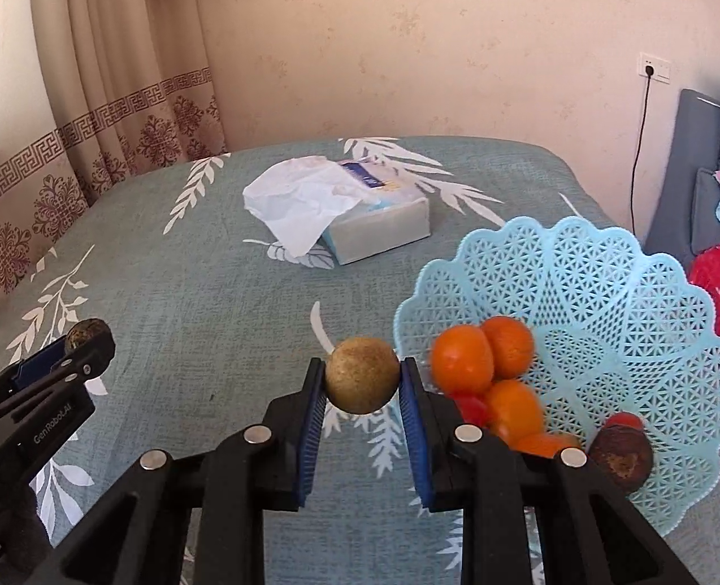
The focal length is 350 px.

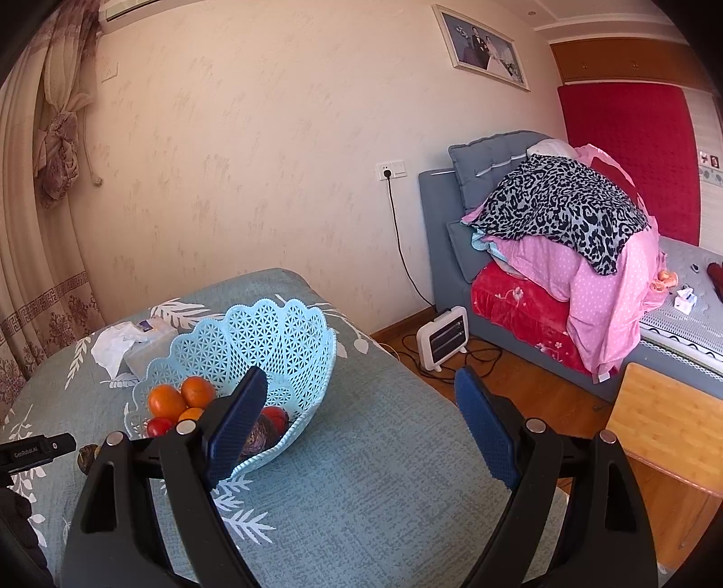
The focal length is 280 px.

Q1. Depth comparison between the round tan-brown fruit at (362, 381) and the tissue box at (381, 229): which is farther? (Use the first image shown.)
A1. The tissue box

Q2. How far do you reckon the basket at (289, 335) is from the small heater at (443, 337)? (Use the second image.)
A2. 110.3 cm

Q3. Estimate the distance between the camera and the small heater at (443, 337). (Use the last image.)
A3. 126.7 cm

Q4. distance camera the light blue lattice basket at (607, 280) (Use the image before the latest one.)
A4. 20.8 cm

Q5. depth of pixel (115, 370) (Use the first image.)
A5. 23.7 cm

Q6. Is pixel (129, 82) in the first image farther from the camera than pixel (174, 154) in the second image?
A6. No

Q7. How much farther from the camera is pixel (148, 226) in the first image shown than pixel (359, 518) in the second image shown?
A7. 27.4 cm

